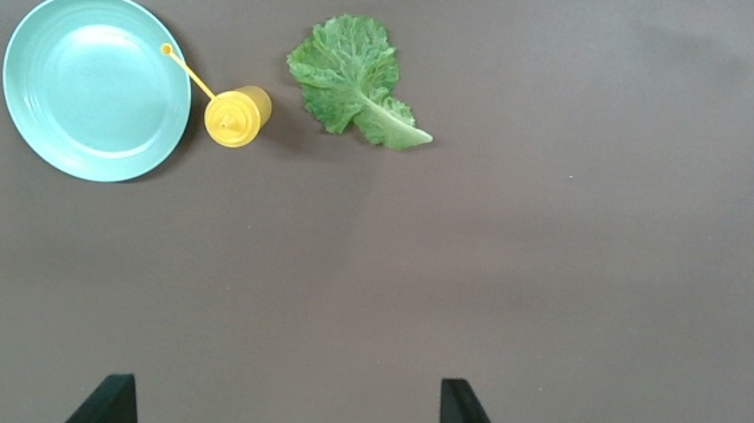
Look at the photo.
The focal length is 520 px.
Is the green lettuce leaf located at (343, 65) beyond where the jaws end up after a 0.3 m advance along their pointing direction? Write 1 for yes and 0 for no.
1

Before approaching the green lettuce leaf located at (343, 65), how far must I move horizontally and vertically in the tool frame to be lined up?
Right: 3.2 cm / up: 15.8 cm.

